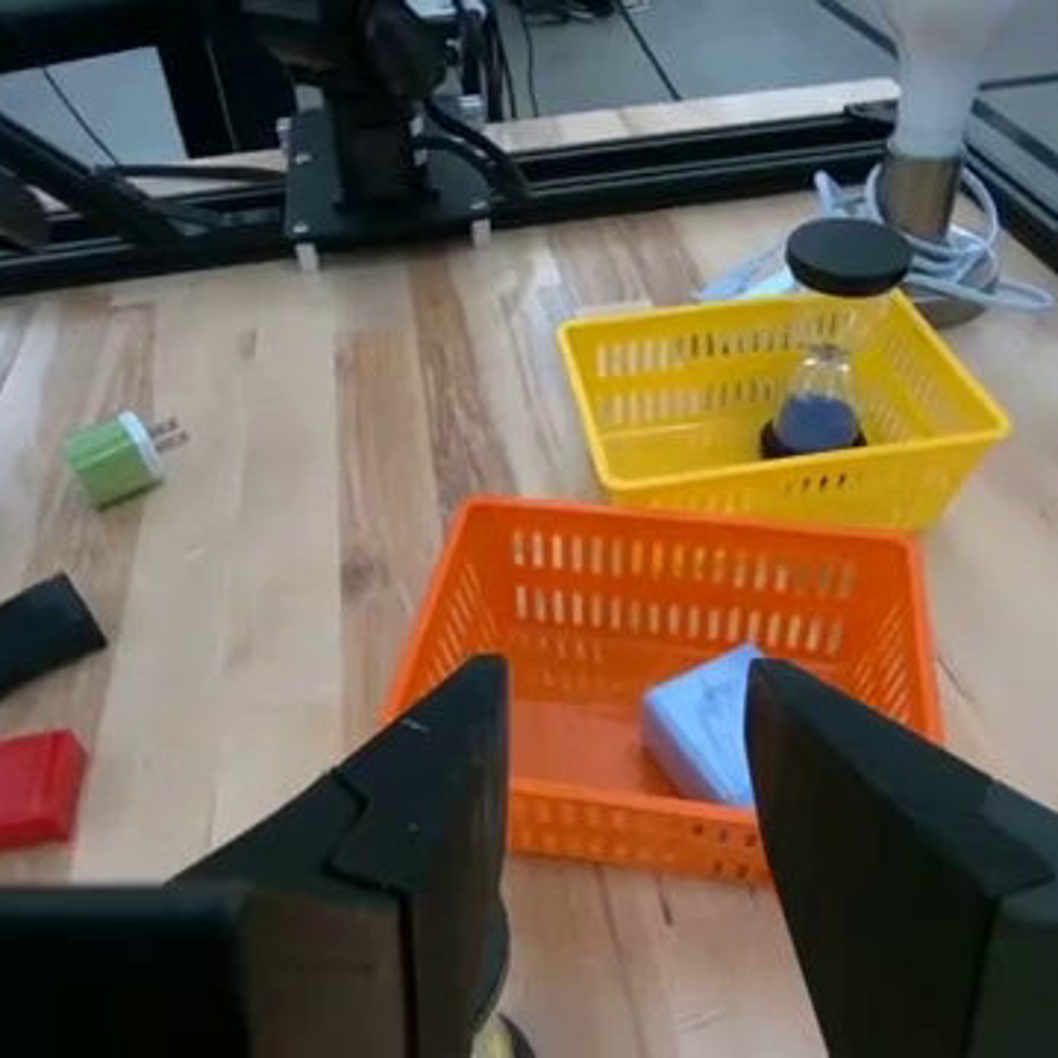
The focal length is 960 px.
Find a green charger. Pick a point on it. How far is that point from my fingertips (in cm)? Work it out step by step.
Where the fingertips would meet: at (630, 699), depth ≈ 10.9 cm
Green charger: at (110, 451), depth ≈ 41.9 cm
Forward = object depth - fingertip depth = 41.9 - 10.9 = 31.0 cm
Right of the fingertips ≈ -19.9 cm
Down from the fingertips ≈ -5.6 cm
Total distance = √(forward² + right² + down²) = √(31.0² + (-19.9)² + (-5.6)²) = 37.3 cm
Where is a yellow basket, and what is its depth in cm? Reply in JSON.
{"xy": [677, 368], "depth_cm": 43.1}
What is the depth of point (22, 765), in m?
0.312
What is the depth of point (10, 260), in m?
0.576
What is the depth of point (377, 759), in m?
0.078
